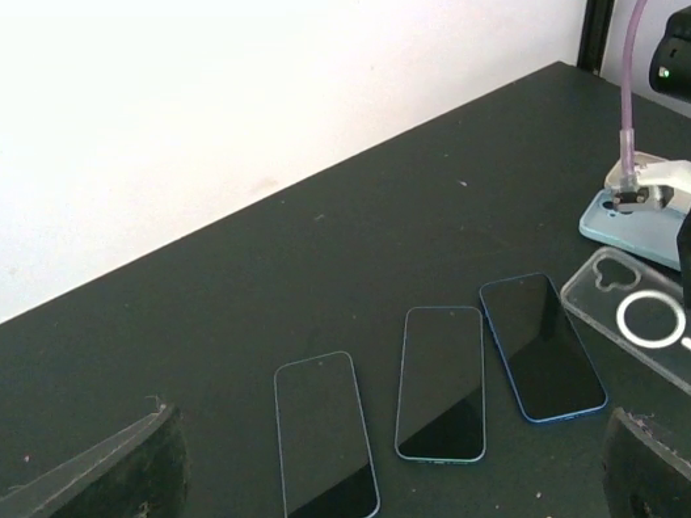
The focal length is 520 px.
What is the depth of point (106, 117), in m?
0.490
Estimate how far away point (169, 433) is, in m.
0.088
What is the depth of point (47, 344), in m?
0.518
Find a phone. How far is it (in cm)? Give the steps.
Pixel: (331, 491)
Endpoints: (279, 452), (365, 435)
Size in pixels = √((365 - 279)² + (452 - 435)²) = 88 px
Actual size ≈ 7.0 cm
Distance from the camera = focal length · actual size / size in pixels = 520 · 7.0 / 88 = 41.4 cm
